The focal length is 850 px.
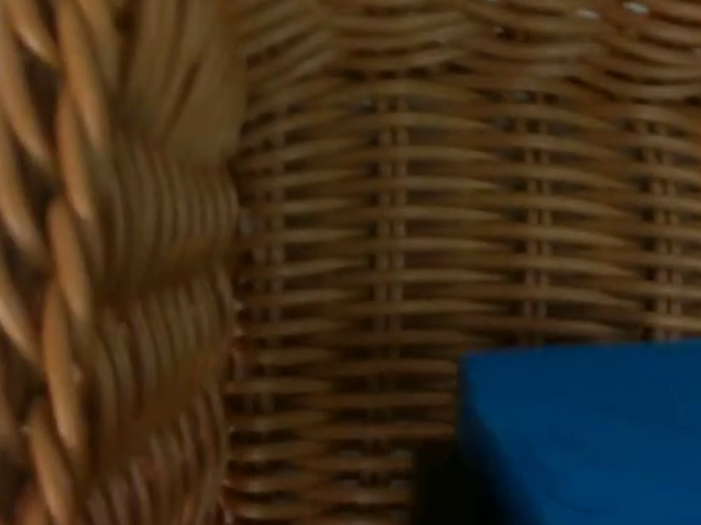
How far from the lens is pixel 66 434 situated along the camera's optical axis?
0.342 feet

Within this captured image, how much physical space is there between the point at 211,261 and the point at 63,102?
46 millimetres

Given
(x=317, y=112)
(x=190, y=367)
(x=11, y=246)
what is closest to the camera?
(x=11, y=246)

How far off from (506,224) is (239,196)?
1.99 inches

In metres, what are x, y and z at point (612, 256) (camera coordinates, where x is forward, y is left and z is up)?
(0.165, -0.050, 0.001)

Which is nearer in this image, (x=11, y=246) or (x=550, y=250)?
(x=11, y=246)

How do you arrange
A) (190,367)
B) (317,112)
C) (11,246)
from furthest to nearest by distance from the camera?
(317,112), (190,367), (11,246)

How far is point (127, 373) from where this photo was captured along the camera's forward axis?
0.119 metres

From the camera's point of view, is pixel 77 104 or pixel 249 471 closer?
pixel 77 104

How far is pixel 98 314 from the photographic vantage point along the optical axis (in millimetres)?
111

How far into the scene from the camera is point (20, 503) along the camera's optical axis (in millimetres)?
103

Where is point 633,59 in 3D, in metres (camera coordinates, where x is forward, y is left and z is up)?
(0.158, -0.051, 0.037)

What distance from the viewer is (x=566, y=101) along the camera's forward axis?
0.163 metres

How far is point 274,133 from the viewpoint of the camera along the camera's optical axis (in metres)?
0.157

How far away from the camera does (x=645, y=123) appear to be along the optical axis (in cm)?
16.5

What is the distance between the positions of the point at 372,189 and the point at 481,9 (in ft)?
0.121

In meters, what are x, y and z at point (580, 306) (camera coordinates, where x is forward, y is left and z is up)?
(0.164, -0.044, -0.008)

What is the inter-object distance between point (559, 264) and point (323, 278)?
0.045 meters

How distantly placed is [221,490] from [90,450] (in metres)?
0.049

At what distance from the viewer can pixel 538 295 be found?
0.537 feet

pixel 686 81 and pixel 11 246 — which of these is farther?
pixel 686 81

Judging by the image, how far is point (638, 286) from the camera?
0.542 feet

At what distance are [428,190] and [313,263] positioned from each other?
2.6 cm
